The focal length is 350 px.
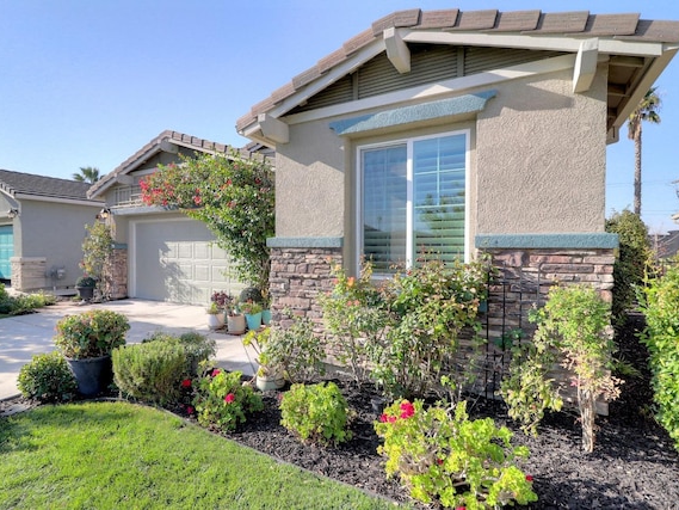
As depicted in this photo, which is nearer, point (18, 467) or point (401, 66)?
point (18, 467)

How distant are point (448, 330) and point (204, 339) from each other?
12.0 ft

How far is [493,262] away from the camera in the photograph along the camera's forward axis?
449 cm

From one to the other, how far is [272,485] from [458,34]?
540 cm

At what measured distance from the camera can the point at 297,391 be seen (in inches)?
144

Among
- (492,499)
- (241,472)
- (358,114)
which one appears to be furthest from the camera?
(358,114)

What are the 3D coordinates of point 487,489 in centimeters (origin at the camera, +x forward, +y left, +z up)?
(259, -108, -172)

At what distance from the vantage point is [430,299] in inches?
161

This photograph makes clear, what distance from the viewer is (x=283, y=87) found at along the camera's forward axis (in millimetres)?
5592

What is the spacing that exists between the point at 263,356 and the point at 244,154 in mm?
5763

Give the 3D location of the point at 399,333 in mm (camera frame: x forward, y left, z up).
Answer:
(4093, -692, -921)

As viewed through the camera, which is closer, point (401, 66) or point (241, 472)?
point (241, 472)

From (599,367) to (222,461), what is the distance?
3.62 meters

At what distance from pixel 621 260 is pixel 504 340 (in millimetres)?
4805

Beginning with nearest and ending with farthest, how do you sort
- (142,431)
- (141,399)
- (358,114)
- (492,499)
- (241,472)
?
(492,499)
(241,472)
(142,431)
(141,399)
(358,114)

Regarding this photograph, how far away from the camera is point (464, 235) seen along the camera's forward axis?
4895 millimetres

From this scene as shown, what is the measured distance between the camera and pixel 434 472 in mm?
2609

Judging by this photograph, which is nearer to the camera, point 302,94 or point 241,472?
point 241,472

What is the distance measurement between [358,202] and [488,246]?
209 cm

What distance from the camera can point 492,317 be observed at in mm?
4499

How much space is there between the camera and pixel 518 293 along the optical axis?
437cm

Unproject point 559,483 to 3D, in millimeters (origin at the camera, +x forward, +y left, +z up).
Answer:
(2982, -1840, -1915)

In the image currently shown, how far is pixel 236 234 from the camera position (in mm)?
8195
